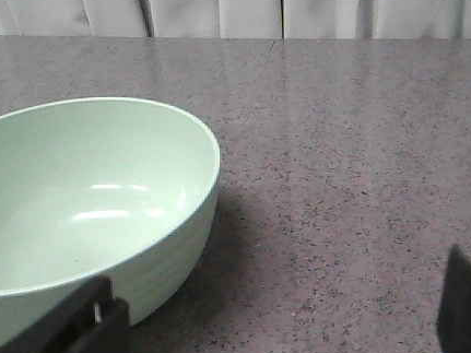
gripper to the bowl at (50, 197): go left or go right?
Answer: Left
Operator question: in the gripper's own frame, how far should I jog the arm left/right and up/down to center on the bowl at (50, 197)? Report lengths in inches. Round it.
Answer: Left: 7 in, then down: 4 in
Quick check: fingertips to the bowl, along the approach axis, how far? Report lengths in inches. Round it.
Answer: Around 11 in
